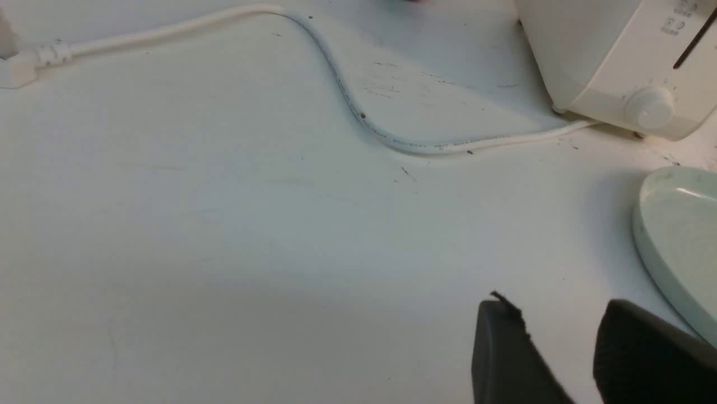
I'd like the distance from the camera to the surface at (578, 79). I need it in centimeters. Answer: 39.0 centimeters
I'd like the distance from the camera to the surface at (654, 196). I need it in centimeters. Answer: 37.6 centimeters
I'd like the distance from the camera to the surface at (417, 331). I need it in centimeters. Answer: 23.5 centimeters
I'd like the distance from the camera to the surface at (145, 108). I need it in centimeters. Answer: 27.8 centimeters
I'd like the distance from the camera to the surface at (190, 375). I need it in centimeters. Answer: 18.9 centimeters
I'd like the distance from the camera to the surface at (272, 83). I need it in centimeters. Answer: 33.1 centimeters
